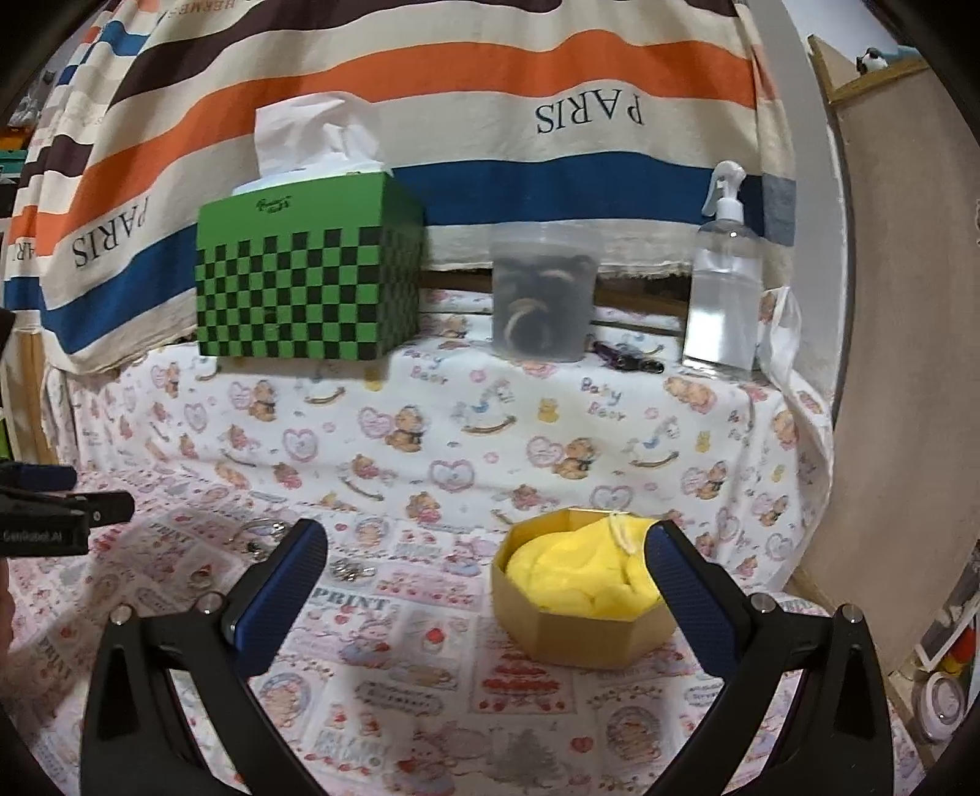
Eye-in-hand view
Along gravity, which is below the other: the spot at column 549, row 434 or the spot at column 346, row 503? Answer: spot at column 346, row 503
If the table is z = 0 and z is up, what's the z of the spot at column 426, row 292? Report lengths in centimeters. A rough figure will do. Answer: 19
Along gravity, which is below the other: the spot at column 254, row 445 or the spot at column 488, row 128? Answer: spot at column 254, row 445
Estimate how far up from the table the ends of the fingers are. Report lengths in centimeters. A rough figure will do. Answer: 11
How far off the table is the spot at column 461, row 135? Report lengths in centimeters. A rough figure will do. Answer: 35
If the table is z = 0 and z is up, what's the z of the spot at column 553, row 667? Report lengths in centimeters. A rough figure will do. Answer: 0
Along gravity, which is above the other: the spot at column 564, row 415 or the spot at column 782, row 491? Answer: spot at column 564, row 415
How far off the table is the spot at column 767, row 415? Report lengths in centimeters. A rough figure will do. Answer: 13
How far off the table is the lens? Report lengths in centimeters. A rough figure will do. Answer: 18
